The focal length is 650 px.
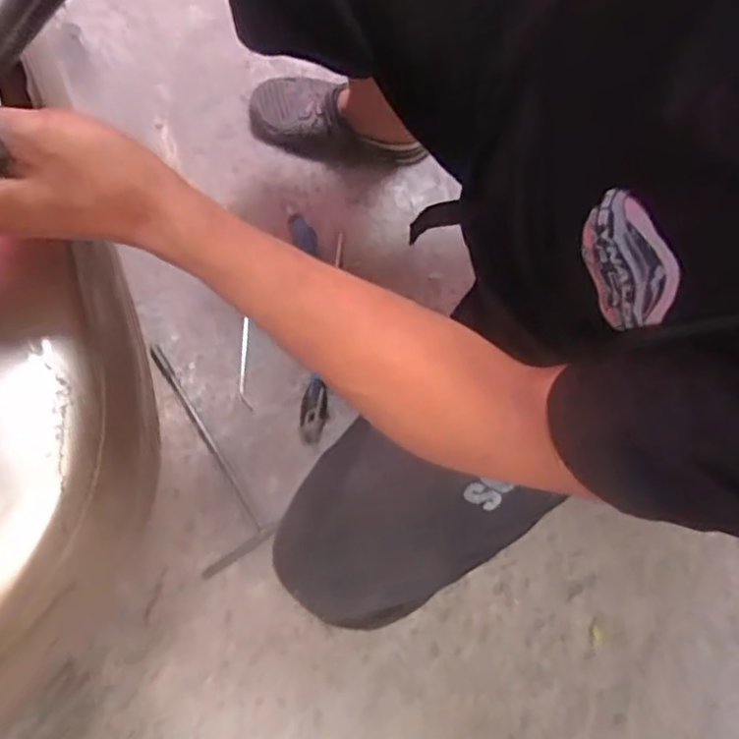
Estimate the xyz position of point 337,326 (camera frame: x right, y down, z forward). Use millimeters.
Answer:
(-18, -24, 359)

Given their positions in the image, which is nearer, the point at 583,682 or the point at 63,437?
the point at 63,437

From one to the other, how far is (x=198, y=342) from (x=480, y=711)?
573mm

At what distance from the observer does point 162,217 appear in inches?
12.49

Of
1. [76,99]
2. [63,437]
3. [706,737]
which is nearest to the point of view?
[63,437]

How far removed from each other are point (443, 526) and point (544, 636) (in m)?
0.285

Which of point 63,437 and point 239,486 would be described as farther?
point 239,486

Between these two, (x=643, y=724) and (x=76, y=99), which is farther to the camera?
(x=76, y=99)

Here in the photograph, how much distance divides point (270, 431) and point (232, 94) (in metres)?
0.538

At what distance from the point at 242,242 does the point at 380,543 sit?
0.344m

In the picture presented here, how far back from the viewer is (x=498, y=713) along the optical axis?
764 mm

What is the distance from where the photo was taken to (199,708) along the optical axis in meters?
0.765

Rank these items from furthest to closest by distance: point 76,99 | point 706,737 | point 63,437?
point 76,99
point 706,737
point 63,437

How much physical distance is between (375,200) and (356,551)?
1.769 ft

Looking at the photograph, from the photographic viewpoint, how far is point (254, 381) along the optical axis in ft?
2.761

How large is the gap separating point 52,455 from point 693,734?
760 millimetres

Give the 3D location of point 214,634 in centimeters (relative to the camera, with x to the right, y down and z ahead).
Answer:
(-18.9, 32.4, 79.4)

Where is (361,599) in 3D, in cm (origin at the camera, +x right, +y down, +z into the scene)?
(-0.8, 21.3, 60.0)

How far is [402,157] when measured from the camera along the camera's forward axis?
0.929m

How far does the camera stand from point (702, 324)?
0.270 metres

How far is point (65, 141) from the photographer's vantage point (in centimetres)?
29.2

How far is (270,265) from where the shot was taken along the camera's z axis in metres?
0.345

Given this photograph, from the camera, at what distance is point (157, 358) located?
2.849 feet
